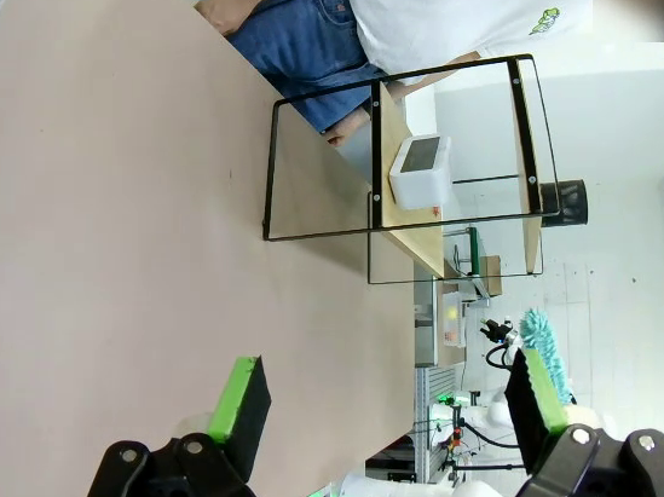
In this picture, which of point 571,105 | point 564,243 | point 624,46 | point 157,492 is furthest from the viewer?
point 564,243

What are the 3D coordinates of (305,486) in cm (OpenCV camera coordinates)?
(-4.2, 36.0, 59.3)

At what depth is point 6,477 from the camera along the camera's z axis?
21.0 centimetres

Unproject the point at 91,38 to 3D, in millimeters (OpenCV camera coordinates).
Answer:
(-212, -182, 312)

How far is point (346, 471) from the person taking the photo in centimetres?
72.9

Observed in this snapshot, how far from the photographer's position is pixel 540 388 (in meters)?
0.107

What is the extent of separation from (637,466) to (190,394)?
405mm

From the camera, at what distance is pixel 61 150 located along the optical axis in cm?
29.0

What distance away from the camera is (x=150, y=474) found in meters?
0.089

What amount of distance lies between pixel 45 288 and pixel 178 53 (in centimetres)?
28.4

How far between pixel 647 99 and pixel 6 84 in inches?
114.92

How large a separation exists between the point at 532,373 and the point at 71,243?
320 millimetres

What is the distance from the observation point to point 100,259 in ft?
1.065

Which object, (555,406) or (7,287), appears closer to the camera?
(555,406)

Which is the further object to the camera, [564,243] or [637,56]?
[564,243]

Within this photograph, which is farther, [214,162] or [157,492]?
[214,162]

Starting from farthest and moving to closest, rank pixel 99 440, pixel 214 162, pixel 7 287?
1. pixel 214 162
2. pixel 99 440
3. pixel 7 287

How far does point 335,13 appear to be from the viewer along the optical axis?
68.2 cm

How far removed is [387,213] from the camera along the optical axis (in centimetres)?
50.8

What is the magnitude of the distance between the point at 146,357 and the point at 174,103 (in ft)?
0.830

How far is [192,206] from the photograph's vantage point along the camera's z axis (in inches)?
17.19

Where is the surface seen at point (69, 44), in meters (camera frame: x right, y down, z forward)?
(-0.220, -0.168, 0.290)

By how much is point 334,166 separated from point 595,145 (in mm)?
2678
